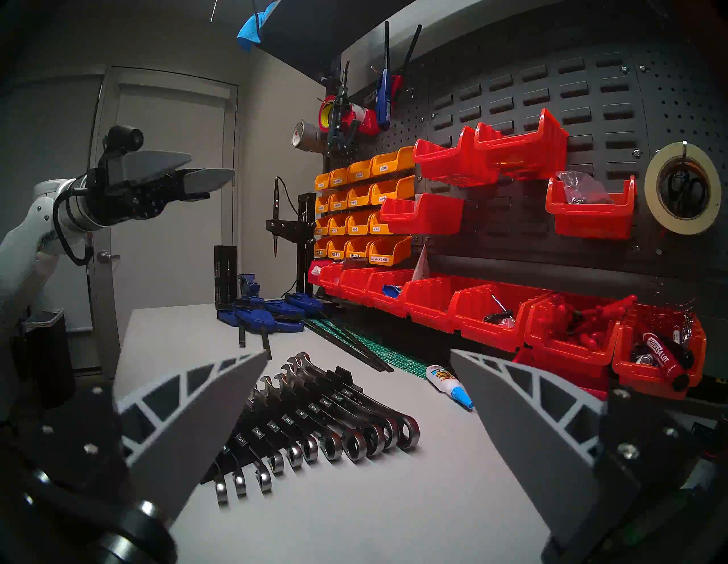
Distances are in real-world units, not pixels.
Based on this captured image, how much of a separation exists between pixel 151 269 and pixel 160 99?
1333 millimetres

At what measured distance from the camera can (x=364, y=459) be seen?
0.272 meters

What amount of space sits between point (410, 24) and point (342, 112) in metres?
0.454

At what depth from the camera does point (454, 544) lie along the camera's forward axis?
0.567 feet

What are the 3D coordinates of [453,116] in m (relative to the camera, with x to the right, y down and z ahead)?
(0.216, -0.373, 0.596)

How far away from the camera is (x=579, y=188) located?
1.062ft

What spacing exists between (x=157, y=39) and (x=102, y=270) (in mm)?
1867

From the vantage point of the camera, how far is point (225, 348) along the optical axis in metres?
0.542

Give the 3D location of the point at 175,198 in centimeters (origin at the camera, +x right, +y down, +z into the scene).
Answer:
(-23.2, -10.3, 32.6)

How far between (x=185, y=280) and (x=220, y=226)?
0.525 metres

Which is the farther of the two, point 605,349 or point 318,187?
point 318,187

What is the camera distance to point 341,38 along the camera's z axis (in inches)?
31.87

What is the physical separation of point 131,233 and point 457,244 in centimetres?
229.6

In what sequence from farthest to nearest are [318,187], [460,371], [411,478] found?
1. [318,187]
2. [411,478]
3. [460,371]

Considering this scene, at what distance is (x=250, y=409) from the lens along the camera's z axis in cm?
29.9

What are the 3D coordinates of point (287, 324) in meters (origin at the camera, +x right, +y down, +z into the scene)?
(-0.173, 0.108, 0.661)

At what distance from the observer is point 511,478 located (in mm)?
239

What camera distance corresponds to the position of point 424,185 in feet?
2.214

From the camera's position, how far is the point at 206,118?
2.038 meters

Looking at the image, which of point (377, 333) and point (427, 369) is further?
point (377, 333)

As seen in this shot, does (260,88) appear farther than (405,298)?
Yes

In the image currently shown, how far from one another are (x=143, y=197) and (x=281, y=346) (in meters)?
0.377

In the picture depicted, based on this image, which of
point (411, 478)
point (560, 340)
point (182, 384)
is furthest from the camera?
point (560, 340)
